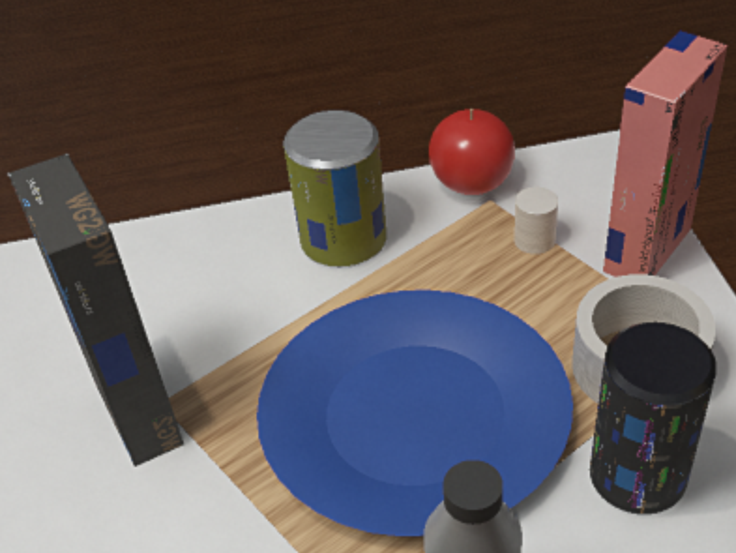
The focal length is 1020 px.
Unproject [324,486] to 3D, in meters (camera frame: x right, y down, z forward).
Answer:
(-0.029, 0.140, 0.676)

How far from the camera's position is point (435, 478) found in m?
0.684

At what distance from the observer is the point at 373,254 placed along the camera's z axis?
2.787 feet

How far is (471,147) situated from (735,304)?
25.1cm

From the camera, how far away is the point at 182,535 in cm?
67.4

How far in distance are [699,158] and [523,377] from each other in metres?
0.228

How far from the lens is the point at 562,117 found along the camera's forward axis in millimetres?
2054

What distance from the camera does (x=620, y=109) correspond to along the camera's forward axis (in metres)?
2.059

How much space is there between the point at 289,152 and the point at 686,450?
14.65 inches

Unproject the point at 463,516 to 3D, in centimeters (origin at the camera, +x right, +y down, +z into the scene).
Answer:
(4.7, 11.9, 49.7)

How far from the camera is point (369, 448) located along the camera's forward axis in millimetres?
706

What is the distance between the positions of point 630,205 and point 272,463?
32.8 centimetres

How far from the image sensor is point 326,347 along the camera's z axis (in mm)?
769

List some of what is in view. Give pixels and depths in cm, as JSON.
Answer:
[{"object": "can", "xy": [650, 415], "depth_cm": 58.2}, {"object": "plate", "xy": [411, 407], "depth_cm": 73.0}]

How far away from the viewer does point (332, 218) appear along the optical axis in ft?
2.656
